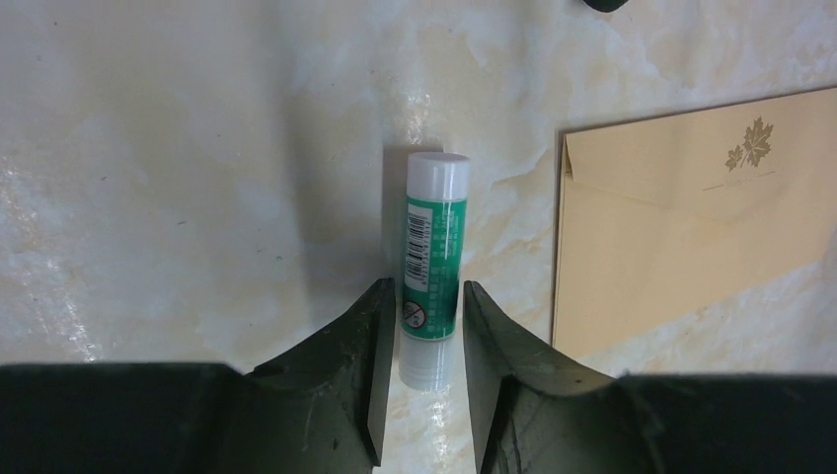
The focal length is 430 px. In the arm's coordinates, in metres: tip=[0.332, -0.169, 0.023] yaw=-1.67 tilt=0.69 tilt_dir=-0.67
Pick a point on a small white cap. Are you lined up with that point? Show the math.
Small white cap: pixel (437, 170)
Where the gripper would land if it went straight down: (425, 292)
Offset right in the image ~ -0.001 m
Offset up in the image ~ 0.044 m
Image right, in the arm's axes = (cos(yaw), sin(yaw)) = (cos(-1.67), sin(-1.67)) = (-0.099, -0.995)
Image up, in the arm's axes = (-sin(yaw), cos(yaw)) = (0.995, -0.099)
Move = offset right * image right + offset up * image up = -0.001 * (-0.099, -0.995) + 0.044 * (0.995, -0.099) = (0.044, -0.003) m
Goal = tip + move = (0.332, -0.169) + (0.044, -0.003) = (0.376, -0.172) m
Distance to move = sqrt(0.044**2 + (-0.003)**2) = 0.044 m
Lined up (within 0.02 m)? 0.044 >= 0.02, so no
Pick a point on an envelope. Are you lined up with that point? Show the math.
Envelope: pixel (699, 190)
Where the gripper would land if it went straight down: (425, 292)
Offset right in the image ~ 0.145 m
Offset up in the image ~ 0.025 m
Image right, in the arm's axes = (cos(yaw), sin(yaw)) = (cos(-1.67), sin(-1.67)) = (-0.099, -0.995)
Image up, in the arm's axes = (-sin(yaw), cos(yaw)) = (0.995, -0.099)
Move = offset right * image right + offset up * image up = 0.145 * (-0.099, -0.995) + 0.025 * (0.995, -0.099) = (0.011, -0.147) m
Goal = tip + move = (0.332, -0.169) + (0.011, -0.147) = (0.343, -0.316) m
Distance to move = sqrt(0.011**2 + (-0.147)**2) = 0.147 m
Lined up (within 0.02 m)? 0.147 >= 0.02, so no
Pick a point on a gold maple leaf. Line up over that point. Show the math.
Gold maple leaf: pixel (757, 133)
Where the gripper would land if it went straight down: (425, 292)
Offset right in the image ~ 0.179 m
Offset up in the image ~ 0.051 m
Image right, in the arm's axes = (cos(yaw), sin(yaw)) = (cos(-1.67), sin(-1.67)) = (-0.099, -0.995)
Image up, in the arm's axes = (-sin(yaw), cos(yaw)) = (0.995, -0.099)
Move = offset right * image right + offset up * image up = 0.179 * (-0.099, -0.995) + 0.051 * (0.995, -0.099) = (0.033, -0.183) m
Goal = tip + move = (0.332, -0.169) + (0.033, -0.183) = (0.365, -0.352) m
Distance to move = sqrt(0.033**2 + (-0.183)**2) = 0.186 m
Lined up before the move (within 0.02 m)? 0.186 >= 0.02, so no
